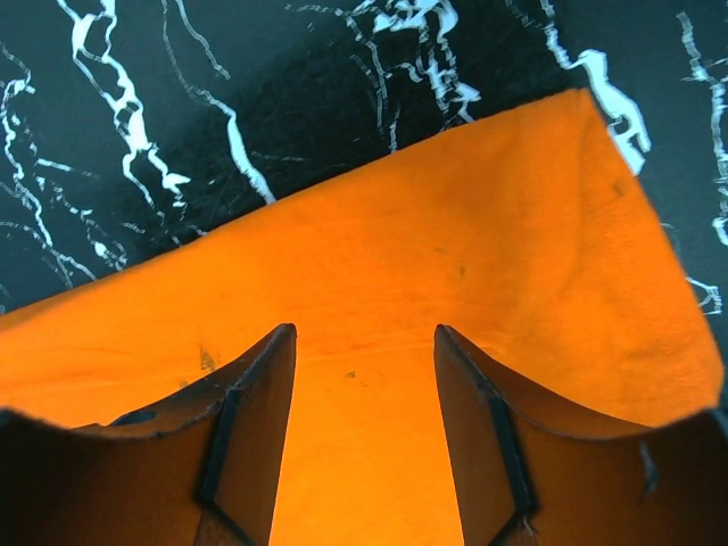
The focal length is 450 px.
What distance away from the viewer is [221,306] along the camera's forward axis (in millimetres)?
219

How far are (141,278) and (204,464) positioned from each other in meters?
0.174

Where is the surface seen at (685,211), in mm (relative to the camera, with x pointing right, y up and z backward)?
(128, 27, -178)

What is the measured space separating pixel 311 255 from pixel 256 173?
44 mm

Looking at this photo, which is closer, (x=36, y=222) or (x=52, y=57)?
(x=52, y=57)

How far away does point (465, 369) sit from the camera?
0.341ft

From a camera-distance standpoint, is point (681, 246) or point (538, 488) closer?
point (538, 488)

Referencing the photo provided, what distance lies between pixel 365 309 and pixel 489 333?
58 millimetres

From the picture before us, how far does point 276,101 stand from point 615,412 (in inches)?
8.13

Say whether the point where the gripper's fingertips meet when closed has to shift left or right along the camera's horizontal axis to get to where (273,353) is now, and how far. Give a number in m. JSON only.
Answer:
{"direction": "left", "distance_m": 0.023}

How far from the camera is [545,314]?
0.197 metres

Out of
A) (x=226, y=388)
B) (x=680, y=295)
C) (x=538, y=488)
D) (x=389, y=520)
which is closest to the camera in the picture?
(x=538, y=488)

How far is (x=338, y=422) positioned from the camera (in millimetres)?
233

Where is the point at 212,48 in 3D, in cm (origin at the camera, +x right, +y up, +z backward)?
(-6.6, 9.6, -18.5)

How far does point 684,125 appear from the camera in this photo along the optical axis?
16.8 centimetres

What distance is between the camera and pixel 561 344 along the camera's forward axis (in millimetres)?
200

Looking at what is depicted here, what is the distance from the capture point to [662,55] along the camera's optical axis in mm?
162

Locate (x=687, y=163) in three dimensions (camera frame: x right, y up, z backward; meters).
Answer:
(0.125, 0.045, -0.172)

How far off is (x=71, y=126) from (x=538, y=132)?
8.14 inches

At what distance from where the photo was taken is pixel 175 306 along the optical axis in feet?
0.724

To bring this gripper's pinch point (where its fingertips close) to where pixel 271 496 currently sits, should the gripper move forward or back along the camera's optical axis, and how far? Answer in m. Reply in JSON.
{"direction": "back", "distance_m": 0.035}

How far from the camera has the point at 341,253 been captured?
0.658 feet

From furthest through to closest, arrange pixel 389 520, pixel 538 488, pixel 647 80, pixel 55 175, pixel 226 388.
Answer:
pixel 389 520 > pixel 55 175 > pixel 647 80 > pixel 226 388 > pixel 538 488

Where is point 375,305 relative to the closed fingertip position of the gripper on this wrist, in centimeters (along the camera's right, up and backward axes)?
(0.5, 0.7, -5.8)

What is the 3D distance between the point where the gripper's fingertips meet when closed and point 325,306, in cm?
6.5

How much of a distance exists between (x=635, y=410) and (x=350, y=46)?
7.95 inches

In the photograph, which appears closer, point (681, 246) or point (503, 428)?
point (503, 428)
